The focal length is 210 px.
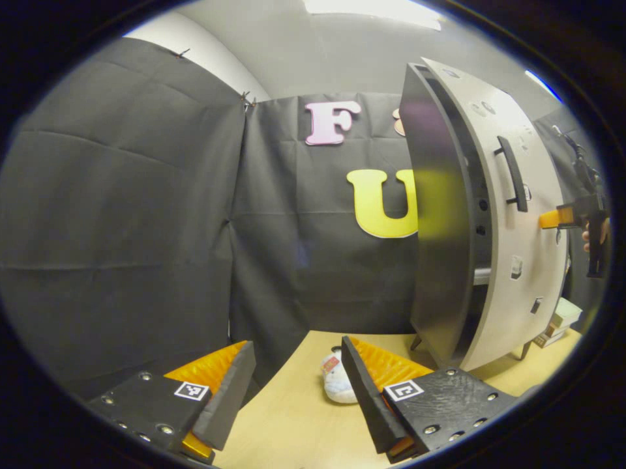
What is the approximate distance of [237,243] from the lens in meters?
0.923

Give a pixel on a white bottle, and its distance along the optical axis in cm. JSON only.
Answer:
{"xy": [335, 384], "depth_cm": 37.7}

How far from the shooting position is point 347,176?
0.900 meters

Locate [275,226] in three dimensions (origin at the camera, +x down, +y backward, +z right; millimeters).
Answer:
(-41, -911, -166)

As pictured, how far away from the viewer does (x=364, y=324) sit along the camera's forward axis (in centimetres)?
83.7

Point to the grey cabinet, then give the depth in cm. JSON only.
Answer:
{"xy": [443, 228], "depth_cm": 45.4}

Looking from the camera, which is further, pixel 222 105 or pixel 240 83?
pixel 240 83

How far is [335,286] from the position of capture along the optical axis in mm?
854

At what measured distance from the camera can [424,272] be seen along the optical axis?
1.944 feet

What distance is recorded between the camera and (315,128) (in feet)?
3.233

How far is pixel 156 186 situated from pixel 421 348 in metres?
1.204

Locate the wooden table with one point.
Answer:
(299, 430)

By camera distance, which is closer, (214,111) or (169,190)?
(169,190)

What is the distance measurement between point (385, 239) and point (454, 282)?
0.476 m

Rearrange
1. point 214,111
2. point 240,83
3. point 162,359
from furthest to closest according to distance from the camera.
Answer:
point 240,83, point 214,111, point 162,359

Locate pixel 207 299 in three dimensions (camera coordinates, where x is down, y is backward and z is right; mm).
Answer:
(317, -770, -450)

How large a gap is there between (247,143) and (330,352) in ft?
4.001

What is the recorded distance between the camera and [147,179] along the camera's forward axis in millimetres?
533

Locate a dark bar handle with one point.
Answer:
(514, 172)

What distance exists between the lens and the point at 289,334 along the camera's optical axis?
34.74 inches

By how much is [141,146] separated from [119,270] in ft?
1.597
